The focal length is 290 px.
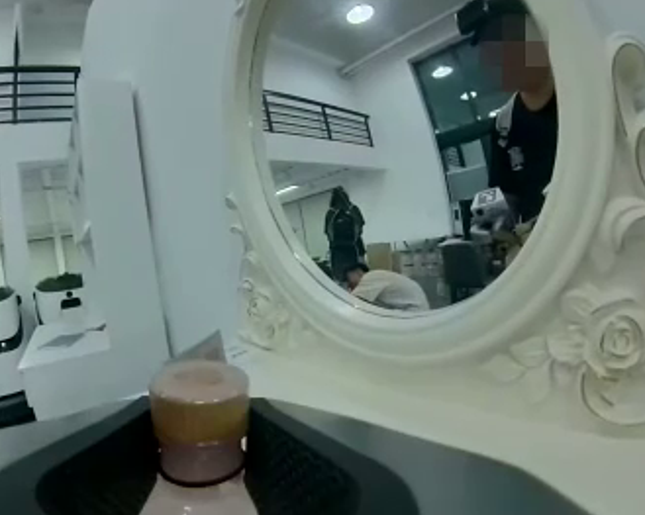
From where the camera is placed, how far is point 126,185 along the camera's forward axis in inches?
38.11

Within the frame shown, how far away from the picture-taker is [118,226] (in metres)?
0.938

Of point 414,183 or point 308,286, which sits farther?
point 308,286

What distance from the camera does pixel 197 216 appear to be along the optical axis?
0.752m

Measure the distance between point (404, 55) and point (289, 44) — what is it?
0.213 meters

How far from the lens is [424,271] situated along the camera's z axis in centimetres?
38.1

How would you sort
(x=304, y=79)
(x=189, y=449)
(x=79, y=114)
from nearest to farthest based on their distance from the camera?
(x=189, y=449)
(x=304, y=79)
(x=79, y=114)

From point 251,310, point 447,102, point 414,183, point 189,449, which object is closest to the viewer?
point 189,449

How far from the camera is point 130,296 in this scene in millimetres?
955

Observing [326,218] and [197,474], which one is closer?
[197,474]

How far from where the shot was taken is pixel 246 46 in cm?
46.8

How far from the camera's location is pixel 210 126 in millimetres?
640

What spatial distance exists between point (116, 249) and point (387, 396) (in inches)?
40.70

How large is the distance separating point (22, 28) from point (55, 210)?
2.645 m

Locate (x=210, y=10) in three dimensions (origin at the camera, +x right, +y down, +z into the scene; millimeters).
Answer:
(-220, -609, 566)

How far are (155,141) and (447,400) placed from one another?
3.641 ft

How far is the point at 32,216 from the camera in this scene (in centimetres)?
257.2

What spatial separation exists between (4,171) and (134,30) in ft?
7.549

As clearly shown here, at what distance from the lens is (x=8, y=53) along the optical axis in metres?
1.805

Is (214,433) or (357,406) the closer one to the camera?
(214,433)

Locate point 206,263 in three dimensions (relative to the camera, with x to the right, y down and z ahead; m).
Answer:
(-0.303, 0.016, 0.748)

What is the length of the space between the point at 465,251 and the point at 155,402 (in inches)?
13.69

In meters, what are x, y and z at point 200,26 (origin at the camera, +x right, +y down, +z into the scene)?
(-0.263, -0.606, 0.607)
